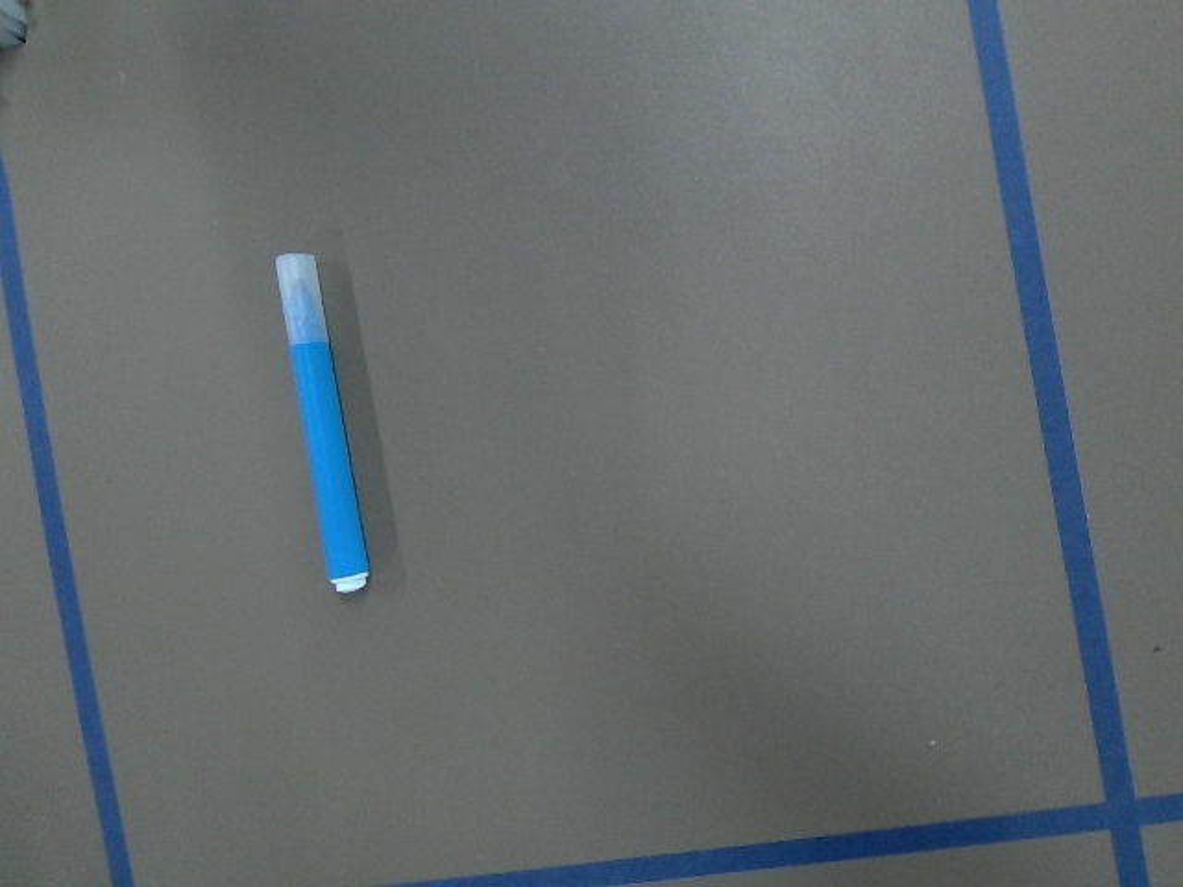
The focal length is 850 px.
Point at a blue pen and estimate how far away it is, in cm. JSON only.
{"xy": [346, 562], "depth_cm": 33.1}
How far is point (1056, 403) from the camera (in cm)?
30.6
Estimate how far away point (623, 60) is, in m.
0.326
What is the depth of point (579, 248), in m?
0.329
